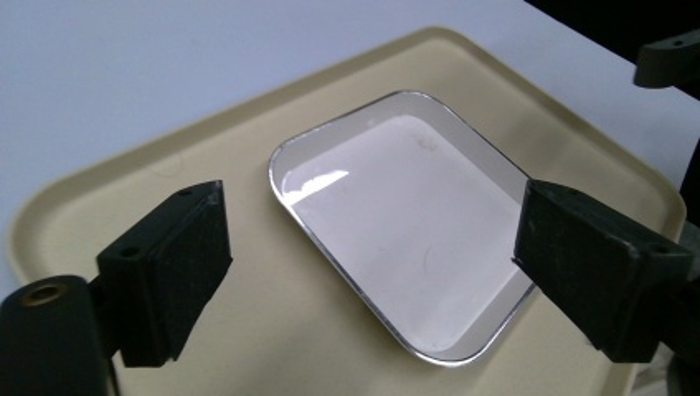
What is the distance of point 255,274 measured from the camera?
0.588 ft

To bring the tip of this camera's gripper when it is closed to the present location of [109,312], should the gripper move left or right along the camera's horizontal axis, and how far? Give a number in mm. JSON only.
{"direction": "left", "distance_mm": 54}

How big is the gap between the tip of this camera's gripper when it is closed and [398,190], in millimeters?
124

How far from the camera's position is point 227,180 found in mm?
205

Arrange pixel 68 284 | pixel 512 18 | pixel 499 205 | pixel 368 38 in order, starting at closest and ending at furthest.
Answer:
pixel 68 284 < pixel 499 205 < pixel 368 38 < pixel 512 18

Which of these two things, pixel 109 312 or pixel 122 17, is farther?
pixel 122 17

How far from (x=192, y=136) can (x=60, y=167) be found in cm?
6.8

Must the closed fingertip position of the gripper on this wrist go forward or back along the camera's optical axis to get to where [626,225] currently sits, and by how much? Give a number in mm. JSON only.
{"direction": "back", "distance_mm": 37}

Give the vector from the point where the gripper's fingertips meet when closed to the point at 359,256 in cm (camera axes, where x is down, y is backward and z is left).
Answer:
(3.0, -8.7, 0.5)

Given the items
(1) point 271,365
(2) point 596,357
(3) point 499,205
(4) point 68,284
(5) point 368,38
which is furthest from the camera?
(5) point 368,38

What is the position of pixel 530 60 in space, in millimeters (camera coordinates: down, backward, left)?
(-149, -382, -194)

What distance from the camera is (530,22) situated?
44.0cm

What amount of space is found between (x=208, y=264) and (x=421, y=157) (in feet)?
0.63

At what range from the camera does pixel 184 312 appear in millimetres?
76

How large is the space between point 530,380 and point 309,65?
0.26 meters

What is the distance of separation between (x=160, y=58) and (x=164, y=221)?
22.3 cm

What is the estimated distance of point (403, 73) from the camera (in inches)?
12.10

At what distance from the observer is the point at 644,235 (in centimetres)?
7.1

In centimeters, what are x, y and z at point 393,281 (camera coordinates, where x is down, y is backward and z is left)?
(4.5, -19.6, -2.4)

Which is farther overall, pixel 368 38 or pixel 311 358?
pixel 368 38

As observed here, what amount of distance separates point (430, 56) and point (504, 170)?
0.14 m

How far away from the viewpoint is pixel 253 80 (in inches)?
10.27

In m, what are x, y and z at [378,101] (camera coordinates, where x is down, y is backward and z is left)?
(-0.074, -0.275, -0.022)

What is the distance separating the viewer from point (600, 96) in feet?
1.22

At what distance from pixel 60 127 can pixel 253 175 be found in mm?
111

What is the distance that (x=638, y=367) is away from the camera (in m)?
0.19
